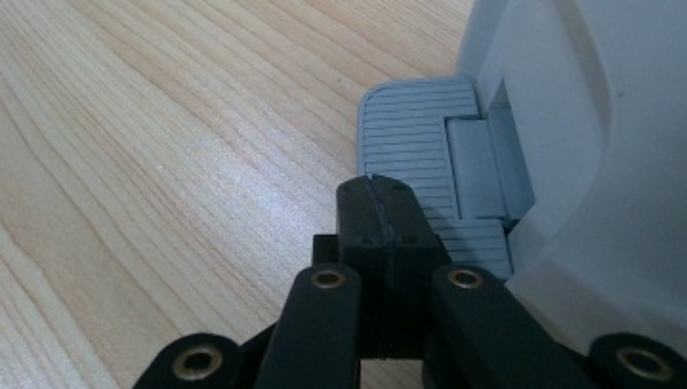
Q: How far does the spot at pixel (130, 201) lie from the point of view of this shot?
A: 130 millimeters.
Q: what is distance of the ribbed grey pedal located at (418, 151) to the camera
A: 123 millimeters.
Q: Which is closer to the camera if you compare the spot at pixel (237, 105) and the spot at pixel (92, 258)?
A: The spot at pixel (92, 258).
Q: Tell me how much more distant the spot at pixel (378, 157) is than the spot at pixel (401, 245).
A: 43 millimeters.
Q: In the actual world, the ribbed grey pedal located at (418, 151) is how far from the spot at pixel (333, 348)?
A: 79 millimeters.
Q: From the spot at pixel (92, 258), how far is the spot at pixel (237, 105)?
A: 69 millimeters.
